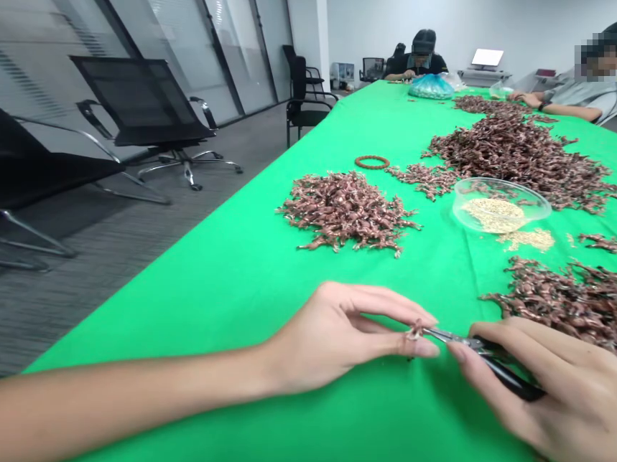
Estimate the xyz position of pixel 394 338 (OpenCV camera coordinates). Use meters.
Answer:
(0.065, 0.108, 0.166)

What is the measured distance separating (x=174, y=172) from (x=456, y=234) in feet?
7.04

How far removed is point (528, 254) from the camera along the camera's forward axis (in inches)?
10.23

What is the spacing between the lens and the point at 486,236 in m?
0.30

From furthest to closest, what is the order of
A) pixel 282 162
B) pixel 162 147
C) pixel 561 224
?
pixel 162 147 > pixel 282 162 > pixel 561 224

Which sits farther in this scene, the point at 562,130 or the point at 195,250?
the point at 562,130

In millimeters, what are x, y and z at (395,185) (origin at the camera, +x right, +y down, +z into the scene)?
(176, -122, 428)

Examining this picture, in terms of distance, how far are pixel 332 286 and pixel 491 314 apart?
189mm

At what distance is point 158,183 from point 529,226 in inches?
86.83

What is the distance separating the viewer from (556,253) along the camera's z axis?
0.26 metres

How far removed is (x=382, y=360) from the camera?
0.640 ft

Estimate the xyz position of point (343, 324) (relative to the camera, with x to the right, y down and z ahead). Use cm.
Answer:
(2.7, 9.1, 17.0)

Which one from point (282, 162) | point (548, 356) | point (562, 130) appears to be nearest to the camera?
point (548, 356)

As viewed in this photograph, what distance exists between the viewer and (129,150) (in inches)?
63.68

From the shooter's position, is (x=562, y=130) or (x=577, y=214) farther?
(x=562, y=130)

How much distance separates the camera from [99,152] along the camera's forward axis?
140.7cm

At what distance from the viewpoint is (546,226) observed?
0.30 m

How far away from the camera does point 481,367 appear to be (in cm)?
13.3

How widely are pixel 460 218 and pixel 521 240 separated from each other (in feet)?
0.33

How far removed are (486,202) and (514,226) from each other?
7.9 centimetres

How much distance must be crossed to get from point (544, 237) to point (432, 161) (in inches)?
13.67

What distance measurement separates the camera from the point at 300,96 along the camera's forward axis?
6.339 ft

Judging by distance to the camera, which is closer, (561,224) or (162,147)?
(561,224)
